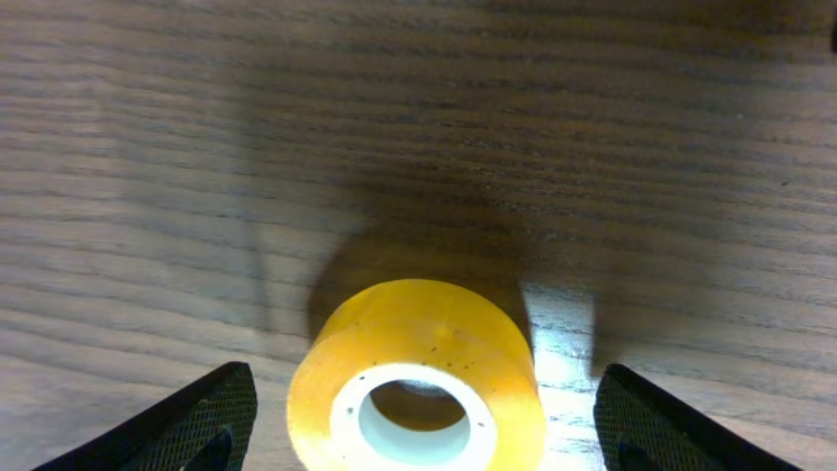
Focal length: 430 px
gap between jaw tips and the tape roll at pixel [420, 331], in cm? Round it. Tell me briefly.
Measured at the fingertips, my distance to the tape roll at pixel [420, 331] is 2 cm.
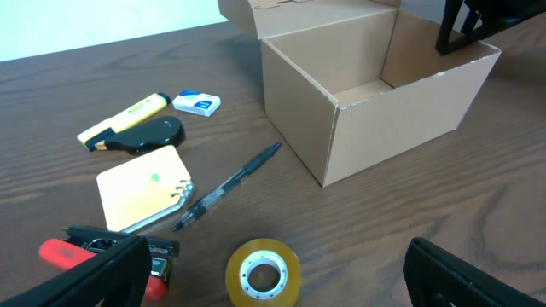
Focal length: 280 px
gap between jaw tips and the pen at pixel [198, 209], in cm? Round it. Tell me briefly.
Measured at the fingertips, my distance to the pen at pixel [198, 209] is 17 cm.
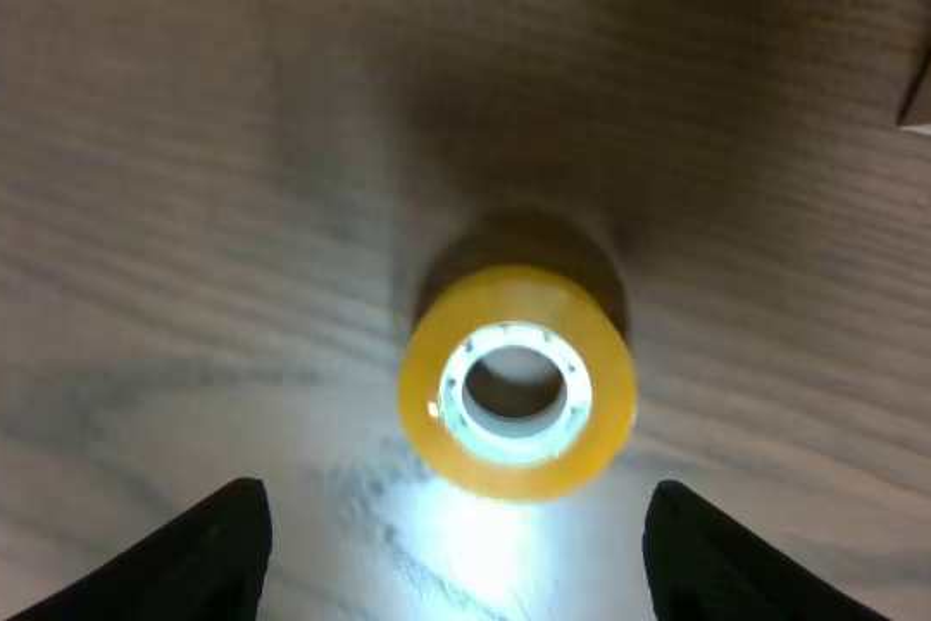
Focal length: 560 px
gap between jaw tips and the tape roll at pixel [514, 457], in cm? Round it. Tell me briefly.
Measured at the fingertips, my distance to the tape roll at pixel [514, 457] is 4 cm.
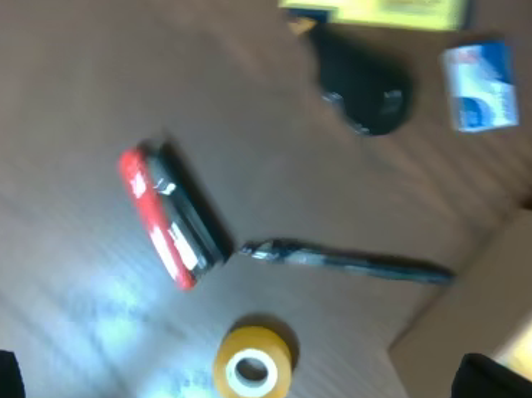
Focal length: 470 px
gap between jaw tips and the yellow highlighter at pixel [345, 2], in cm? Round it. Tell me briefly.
Measured at the fingertips, my distance to the yellow highlighter at pixel [345, 2] is 27 cm.
